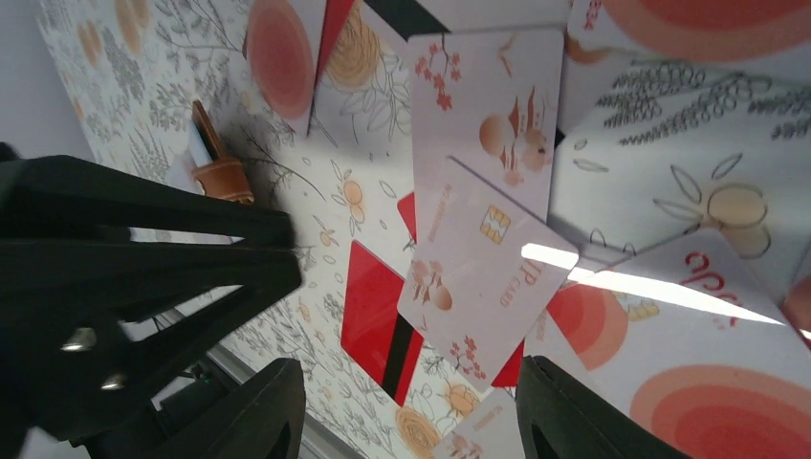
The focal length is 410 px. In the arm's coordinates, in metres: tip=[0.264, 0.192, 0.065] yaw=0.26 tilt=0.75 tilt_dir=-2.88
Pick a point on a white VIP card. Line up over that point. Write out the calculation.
White VIP card: pixel (480, 289)
Going straight down, the gripper lands at: (536, 282)
Error right in the picture ~ -0.021 m
Error up in the picture ~ -0.012 m
Picture right, in the arm's axes = (cos(yaw), sin(yaw)) = (cos(0.26), sin(0.26)) = (0.966, 0.257)
Picture up, in the arm's axes = (-sin(yaw), cos(yaw)) = (-0.257, 0.966)
Move = error right * picture right + error up * picture up = -0.021 * (0.966, 0.257) + (-0.012) * (-0.257, 0.966) = (-0.017, -0.017) m
Goal = tip + move = (0.264, 0.192) + (-0.017, -0.017) = (0.247, 0.175) m
Distance to move = sqrt((-0.017)**2 + (-0.017)**2) = 0.024 m
Lined up before moving (within 0.02 m)? 0.024 >= 0.02, so no
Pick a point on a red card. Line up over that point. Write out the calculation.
Red card: pixel (381, 341)
Going straight down, the gripper lands at: (536, 282)
Error right in the picture ~ -0.081 m
Error up in the picture ~ -0.072 m
Picture right, in the arm's axes = (cos(yaw), sin(yaw)) = (cos(0.26), sin(0.26)) = (0.966, 0.257)
Picture up, in the arm's axes = (-sin(yaw), cos(yaw)) = (-0.257, 0.966)
Move = error right * picture right + error up * picture up = -0.081 * (0.966, 0.257) + (-0.072) * (-0.257, 0.966) = (-0.060, -0.090) m
Goal = tip + move = (0.264, 0.192) + (-0.060, -0.090) = (0.204, 0.102) m
Distance to move = sqrt((-0.060)**2 + (-0.090)**2) = 0.108 m
Lined up before moving (within 0.02 m)? 0.108 >= 0.02, so no
